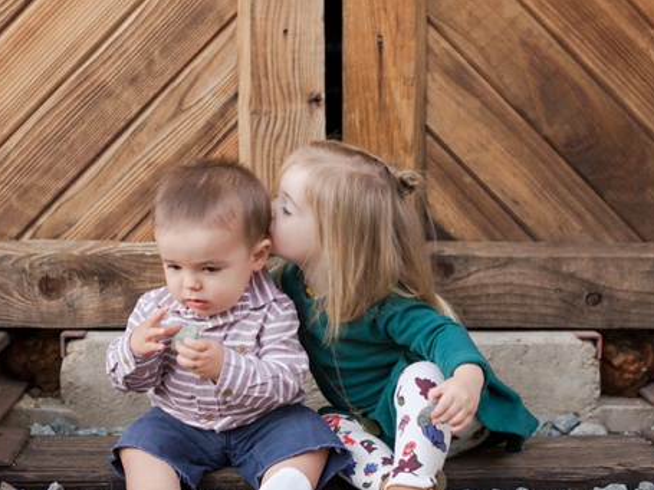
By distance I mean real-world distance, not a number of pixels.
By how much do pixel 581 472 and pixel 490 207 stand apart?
0.94m

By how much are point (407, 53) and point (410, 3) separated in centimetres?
15

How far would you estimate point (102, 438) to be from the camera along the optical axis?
2.82 m

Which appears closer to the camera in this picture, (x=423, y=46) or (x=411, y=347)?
(x=411, y=347)

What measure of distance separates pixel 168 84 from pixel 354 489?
1360 millimetres

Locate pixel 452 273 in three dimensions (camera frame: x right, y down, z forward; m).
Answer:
(0.38, 0.09, 3.24)

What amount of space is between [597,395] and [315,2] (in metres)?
1.48

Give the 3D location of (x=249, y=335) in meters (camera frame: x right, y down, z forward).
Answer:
(-0.18, 0.22, 2.48)

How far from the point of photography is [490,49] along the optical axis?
3189 millimetres

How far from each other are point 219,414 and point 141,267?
850 mm

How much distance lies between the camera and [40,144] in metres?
3.17

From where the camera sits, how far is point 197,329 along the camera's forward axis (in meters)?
2.46

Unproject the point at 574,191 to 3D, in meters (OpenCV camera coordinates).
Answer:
(0.76, -0.16, 3.28)

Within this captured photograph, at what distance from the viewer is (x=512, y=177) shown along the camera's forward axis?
10.7 ft

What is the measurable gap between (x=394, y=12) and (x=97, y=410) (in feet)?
4.92

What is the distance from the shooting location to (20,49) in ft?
10.3

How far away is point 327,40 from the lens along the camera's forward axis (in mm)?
3718

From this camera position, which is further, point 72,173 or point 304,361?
point 72,173

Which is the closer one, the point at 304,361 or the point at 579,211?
the point at 304,361

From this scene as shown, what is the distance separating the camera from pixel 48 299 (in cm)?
320

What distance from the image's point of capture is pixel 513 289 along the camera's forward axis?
3.26 metres
